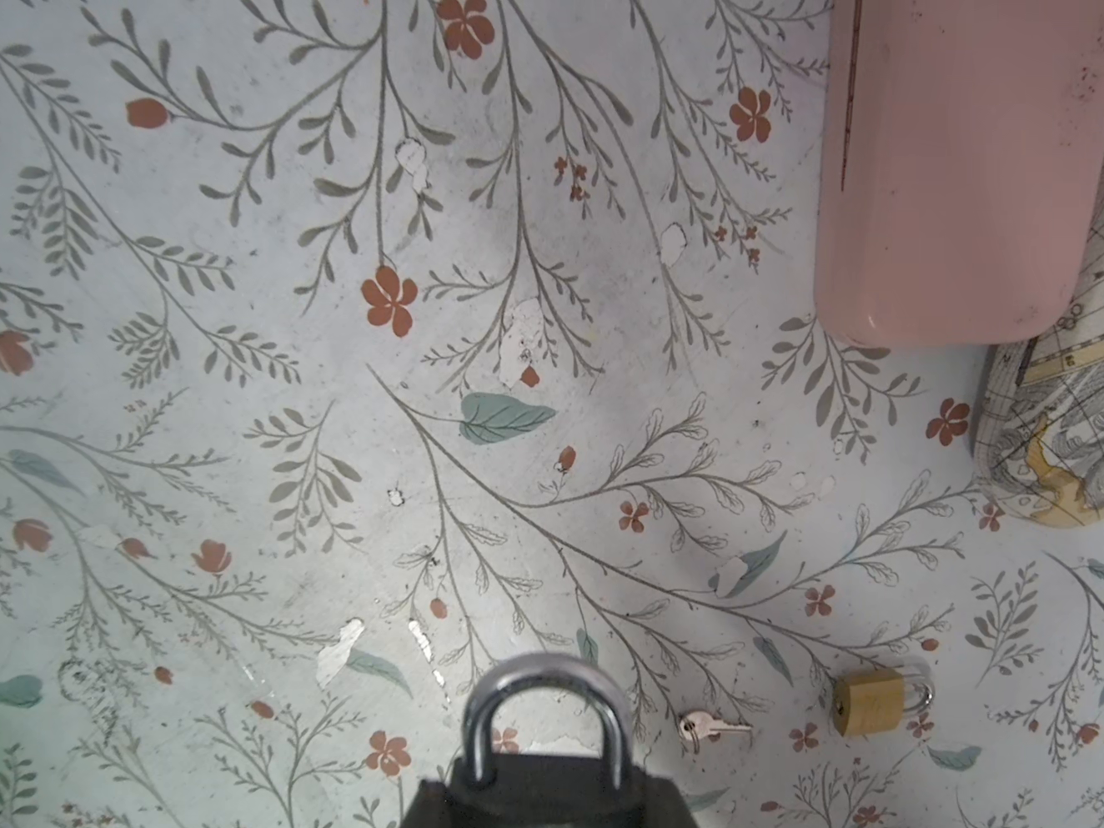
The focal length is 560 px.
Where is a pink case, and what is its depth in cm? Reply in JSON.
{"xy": [974, 88], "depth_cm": 15.1}
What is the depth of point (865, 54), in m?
0.155
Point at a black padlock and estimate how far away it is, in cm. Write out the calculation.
Position in the image: (545, 815)
Edge pixels: (448, 789), (643, 802)
Size in the image = √((643 - 448)² + (802 - 789)²) = 195 px
Real size ≈ 3.0 cm
Distance from the camera = focal length · real size / size in the image = 560 · 3.0 / 195 = 8.6 cm
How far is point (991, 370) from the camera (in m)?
0.199
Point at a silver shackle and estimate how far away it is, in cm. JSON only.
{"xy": [568, 672], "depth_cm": 9.1}
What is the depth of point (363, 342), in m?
0.183
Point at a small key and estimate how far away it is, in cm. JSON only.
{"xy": [701, 724], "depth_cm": 23.7}
